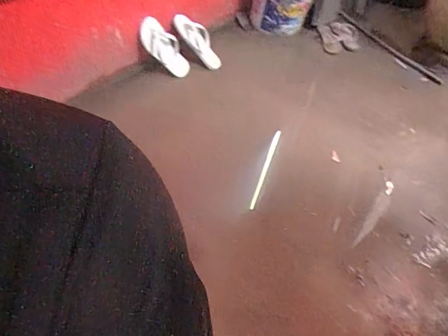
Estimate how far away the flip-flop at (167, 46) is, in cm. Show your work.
Opposite edges: (140, 24), (189, 69)
True size ~ 23.5 cm
Size in pixels = sqrt((189 - 140)**2 + (69 - 24)**2) = 67 px
Focal length ~ 380 px
Distance = focal length * true size / size in pixels = 380 * 23.5 / 67 = 133.3 cm
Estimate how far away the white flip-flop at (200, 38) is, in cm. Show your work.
Opposite edges: (176, 14), (221, 66)
True size ~ 25.2 cm
Size in pixels = sqrt((221 - 176)**2 + (66 - 14)**2) = 69 px
Distance = focal length * true size / size in pixels = 380 * 25.2 / 69 = 138.8 cm
